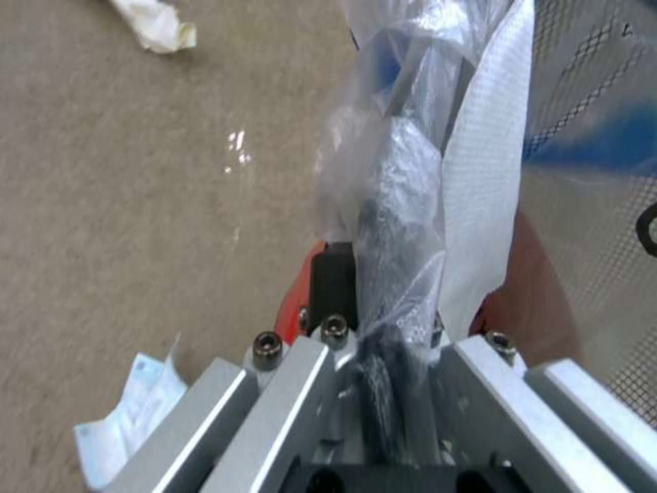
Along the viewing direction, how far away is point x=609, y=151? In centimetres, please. 18
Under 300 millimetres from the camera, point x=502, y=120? Yes.
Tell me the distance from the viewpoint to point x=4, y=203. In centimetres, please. 40
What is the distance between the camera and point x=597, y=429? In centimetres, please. 6
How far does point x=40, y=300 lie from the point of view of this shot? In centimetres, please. 37
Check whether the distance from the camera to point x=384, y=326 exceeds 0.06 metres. Yes.
